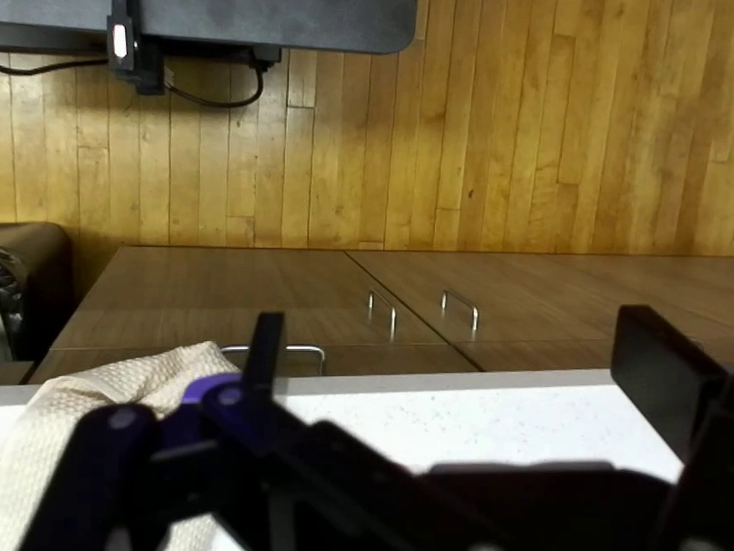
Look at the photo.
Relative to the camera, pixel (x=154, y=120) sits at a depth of 45 inches.
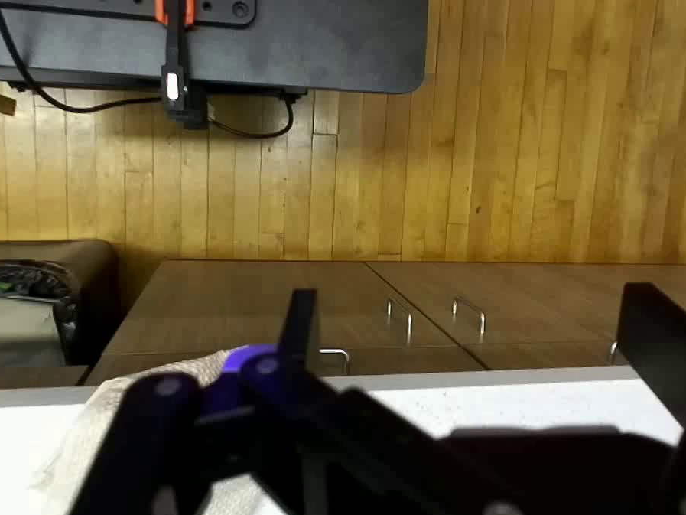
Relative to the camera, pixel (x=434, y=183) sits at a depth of 52 inches.
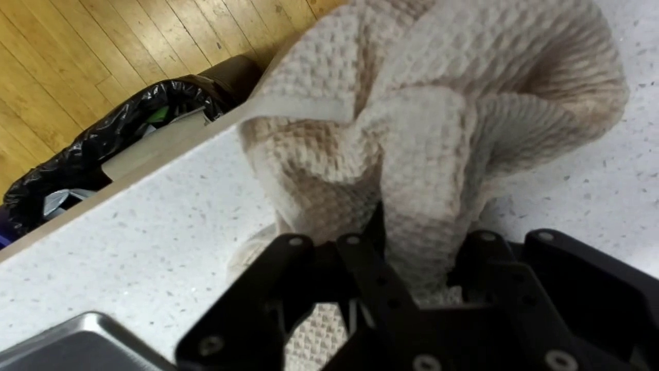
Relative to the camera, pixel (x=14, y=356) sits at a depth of 8 inches.
